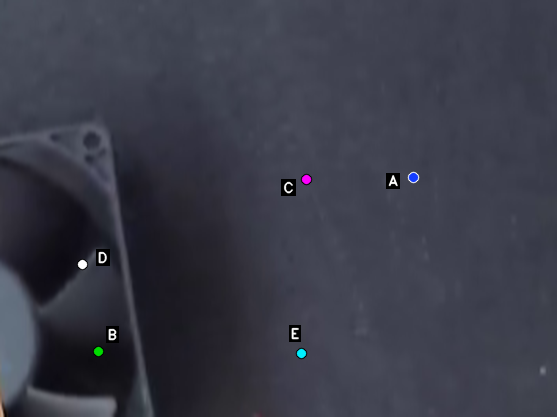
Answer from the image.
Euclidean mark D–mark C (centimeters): 7
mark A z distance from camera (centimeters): 24
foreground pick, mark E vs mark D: mark D
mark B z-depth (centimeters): 20
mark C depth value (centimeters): 24
